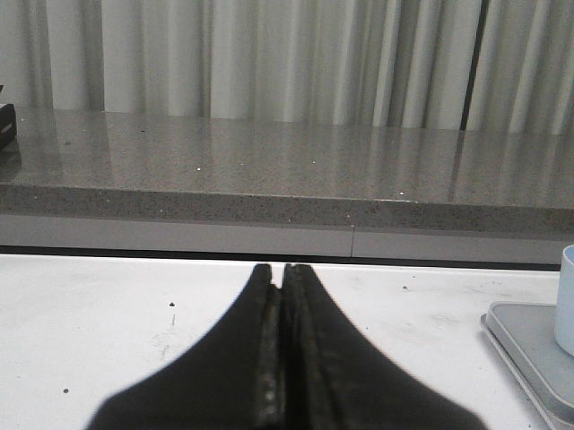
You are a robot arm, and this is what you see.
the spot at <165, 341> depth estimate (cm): 42.7
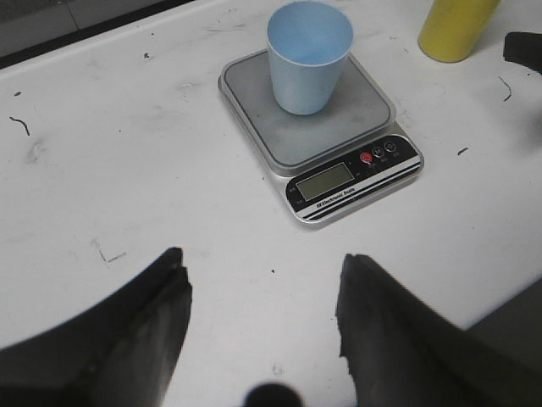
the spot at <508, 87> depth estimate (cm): 48.6
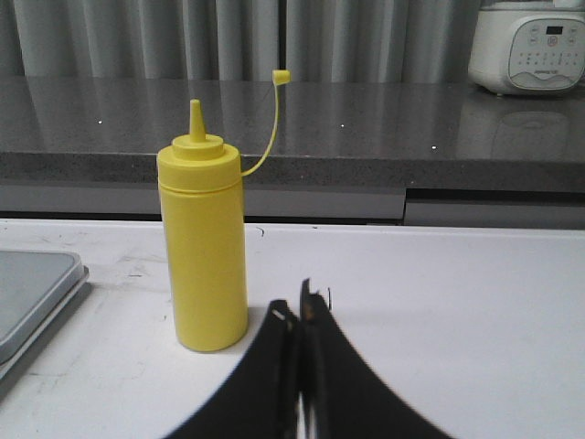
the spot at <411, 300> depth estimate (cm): 44.5
